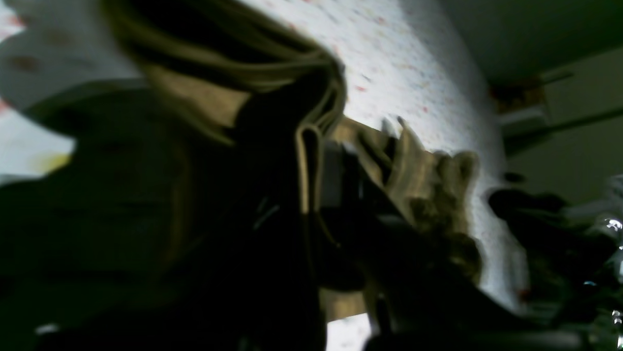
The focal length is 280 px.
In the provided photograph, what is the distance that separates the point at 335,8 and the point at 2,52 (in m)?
0.305

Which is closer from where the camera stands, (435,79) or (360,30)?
(360,30)

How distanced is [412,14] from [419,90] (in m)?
0.168

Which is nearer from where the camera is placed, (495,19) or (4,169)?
(4,169)

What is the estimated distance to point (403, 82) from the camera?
417mm

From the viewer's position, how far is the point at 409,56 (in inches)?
18.01

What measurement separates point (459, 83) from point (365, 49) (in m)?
0.354

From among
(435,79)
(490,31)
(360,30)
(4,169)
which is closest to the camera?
(4,169)

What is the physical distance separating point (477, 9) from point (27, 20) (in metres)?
0.813

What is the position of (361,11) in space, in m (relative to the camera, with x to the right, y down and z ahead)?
(0.068, -0.221, 0.382)

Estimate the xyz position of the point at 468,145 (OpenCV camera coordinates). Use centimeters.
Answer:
(31.2, -6.0, 55.0)

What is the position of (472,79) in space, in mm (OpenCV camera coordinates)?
(400, -237, 692)

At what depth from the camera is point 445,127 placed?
1.609 feet

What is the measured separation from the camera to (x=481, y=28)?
0.697 m

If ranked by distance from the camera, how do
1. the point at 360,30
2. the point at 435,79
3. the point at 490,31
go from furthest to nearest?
the point at 490,31 > the point at 435,79 > the point at 360,30

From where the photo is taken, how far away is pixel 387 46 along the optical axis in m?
0.410

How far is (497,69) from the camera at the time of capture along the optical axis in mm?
792

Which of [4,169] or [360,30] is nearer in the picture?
[4,169]

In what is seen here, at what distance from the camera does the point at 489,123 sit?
70.1 cm

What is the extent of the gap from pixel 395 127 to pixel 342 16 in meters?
0.150

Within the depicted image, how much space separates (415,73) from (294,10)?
254mm

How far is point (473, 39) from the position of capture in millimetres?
725

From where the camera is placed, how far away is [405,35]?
463mm
